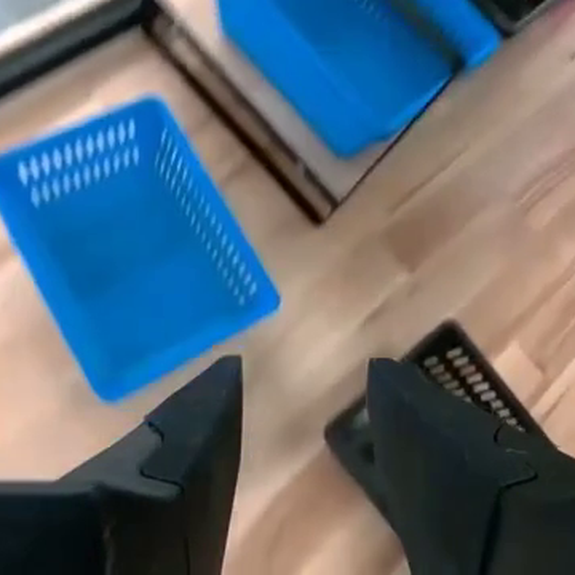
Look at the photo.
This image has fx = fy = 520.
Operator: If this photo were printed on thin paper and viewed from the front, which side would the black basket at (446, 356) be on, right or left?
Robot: Right.
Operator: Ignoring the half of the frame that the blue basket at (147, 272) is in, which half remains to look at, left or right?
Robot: Right.
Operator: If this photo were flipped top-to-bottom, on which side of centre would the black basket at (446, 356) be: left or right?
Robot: Right.
